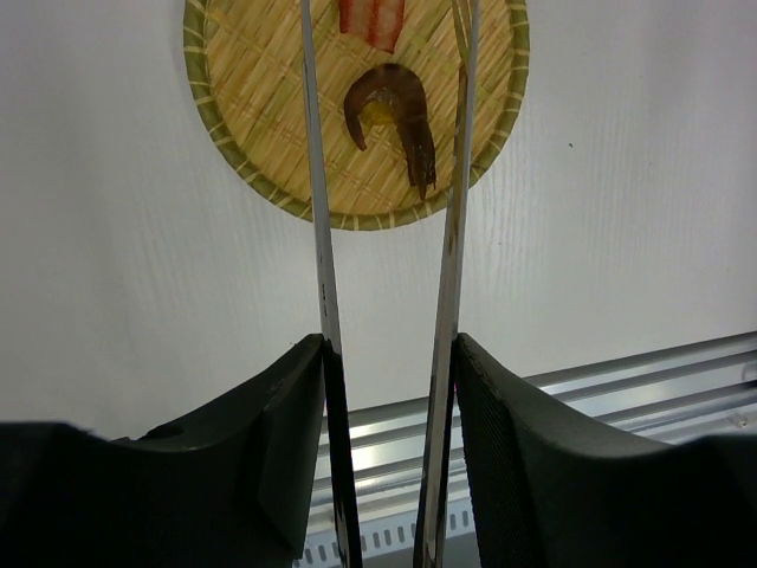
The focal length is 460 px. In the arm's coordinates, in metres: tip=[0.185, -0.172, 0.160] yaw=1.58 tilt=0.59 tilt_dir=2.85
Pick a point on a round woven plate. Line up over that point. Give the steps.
Round woven plate: pixel (243, 44)
Spot straight below the gripper: (344, 245)
Error right in the picture ≈ -0.049 m
Error up in the picture ≈ 0.109 m
Picture right, in the arm's axes = (cos(yaw), sin(yaw)) = (cos(1.58), sin(1.58)) = (-0.009, 1.000)
Picture up, in the arm's axes = (-sin(yaw), cos(yaw)) = (-1.000, -0.009)
Move = error right · picture right + error up · picture up = -0.049 · (-0.009, 1.000) + 0.109 · (-1.000, -0.009) = (-0.109, -0.050) m
Target = tip + move = (0.185, -0.172) + (-0.109, -0.050) = (0.076, -0.222) m
Length of the move = √((-0.109)² + (-0.050)²) = 0.120 m
Lined up to begin with (within 0.02 m)? 0.120 ≥ 0.02, so no
